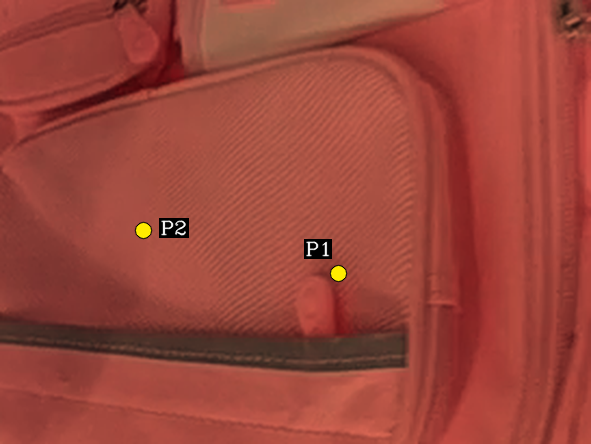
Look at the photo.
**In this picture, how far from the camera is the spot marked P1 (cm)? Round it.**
roughly 21 cm

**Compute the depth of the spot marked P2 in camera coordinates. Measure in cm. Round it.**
roughly 27 cm

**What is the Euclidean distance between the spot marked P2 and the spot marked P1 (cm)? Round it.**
roughly 9 cm

